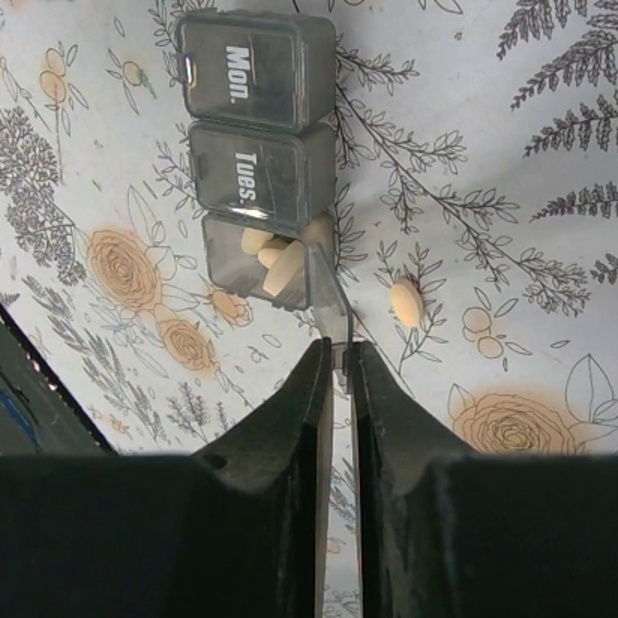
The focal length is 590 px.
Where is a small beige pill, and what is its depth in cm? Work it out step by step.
Position in the image: (405, 297)
Edges: (397, 280), (417, 326)
Size in pixels = √((417 − 397)² + (326 − 280)²) = 50 px
Real size ≈ 1.6 cm
Depth = focal length × real size ÷ size in pixels = 590 × 1.6 ÷ 50 = 18.9 cm
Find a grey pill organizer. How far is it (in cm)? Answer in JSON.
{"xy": [255, 71], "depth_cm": 15.1}
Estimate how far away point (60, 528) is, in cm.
3.1
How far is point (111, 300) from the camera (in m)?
0.27
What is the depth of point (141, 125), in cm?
20.8
